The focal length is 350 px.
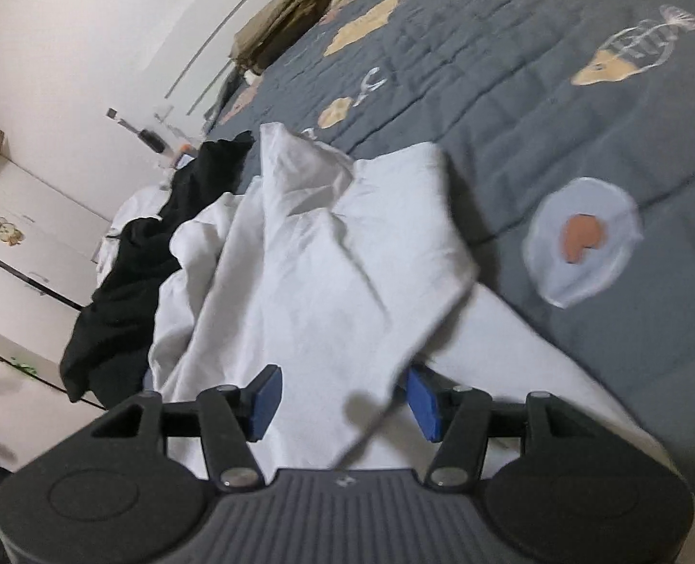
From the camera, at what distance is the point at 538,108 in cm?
20.1

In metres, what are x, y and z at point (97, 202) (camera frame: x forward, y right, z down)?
(2.078, -1.802, -0.586)

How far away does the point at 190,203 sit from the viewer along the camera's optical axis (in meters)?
0.515

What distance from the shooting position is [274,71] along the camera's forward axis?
1058 mm

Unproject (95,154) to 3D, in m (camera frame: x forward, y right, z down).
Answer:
(1.795, -1.630, -0.838)

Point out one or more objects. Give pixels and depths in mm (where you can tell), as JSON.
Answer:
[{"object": "fish skeleton", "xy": [638, 46]}, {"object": "white garment", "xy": [329, 273]}, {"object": "fried egg", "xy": [582, 239], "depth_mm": 147}]

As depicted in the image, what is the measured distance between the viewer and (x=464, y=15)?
337 millimetres

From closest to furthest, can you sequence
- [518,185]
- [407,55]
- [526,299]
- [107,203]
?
[526,299]
[518,185]
[407,55]
[107,203]

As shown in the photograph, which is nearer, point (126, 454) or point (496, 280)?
point (126, 454)

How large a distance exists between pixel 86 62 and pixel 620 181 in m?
2.312

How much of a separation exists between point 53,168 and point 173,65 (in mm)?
1262

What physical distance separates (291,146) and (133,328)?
41.7cm

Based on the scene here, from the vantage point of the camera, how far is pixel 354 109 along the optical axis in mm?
411

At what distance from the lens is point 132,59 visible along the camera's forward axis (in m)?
1.388

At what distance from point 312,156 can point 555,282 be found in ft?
0.792

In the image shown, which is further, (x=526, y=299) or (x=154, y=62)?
(x=154, y=62)

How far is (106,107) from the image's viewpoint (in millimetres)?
1571

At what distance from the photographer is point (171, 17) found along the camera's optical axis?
4.113 ft
